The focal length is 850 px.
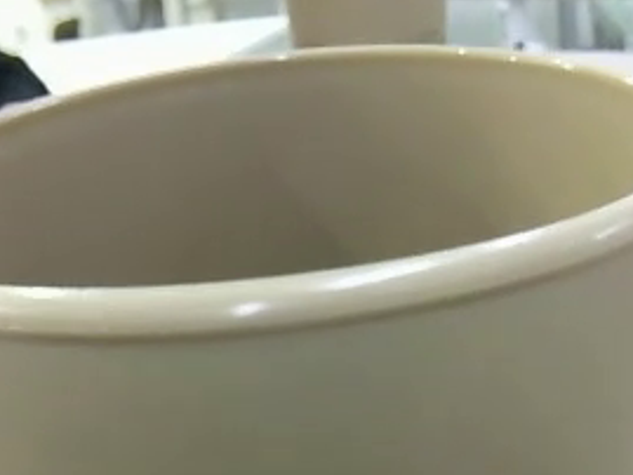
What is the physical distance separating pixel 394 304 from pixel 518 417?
0.013 meters

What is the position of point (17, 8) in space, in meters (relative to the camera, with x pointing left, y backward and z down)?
(1.669, -4.603, -1.349)

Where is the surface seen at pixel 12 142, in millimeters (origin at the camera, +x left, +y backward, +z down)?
(37, -100, -12)

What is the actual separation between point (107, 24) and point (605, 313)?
11.626 ft

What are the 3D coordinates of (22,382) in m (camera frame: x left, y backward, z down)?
(0.018, -0.050, 0.009)

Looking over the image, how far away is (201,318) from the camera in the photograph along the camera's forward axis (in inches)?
1.85

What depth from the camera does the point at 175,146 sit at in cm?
12.2

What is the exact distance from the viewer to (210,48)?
135.4 cm

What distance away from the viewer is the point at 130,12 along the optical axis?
340.7cm

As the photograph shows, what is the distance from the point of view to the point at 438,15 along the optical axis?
1.366 ft

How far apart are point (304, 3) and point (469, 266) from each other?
381mm

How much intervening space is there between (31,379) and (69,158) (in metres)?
0.067

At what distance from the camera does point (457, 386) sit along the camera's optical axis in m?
0.051

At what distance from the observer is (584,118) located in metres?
0.097

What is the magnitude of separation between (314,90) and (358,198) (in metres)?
0.017

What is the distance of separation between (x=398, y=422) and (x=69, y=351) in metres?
0.020

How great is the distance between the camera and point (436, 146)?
0.119 m

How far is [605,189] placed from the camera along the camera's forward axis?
3.70 inches
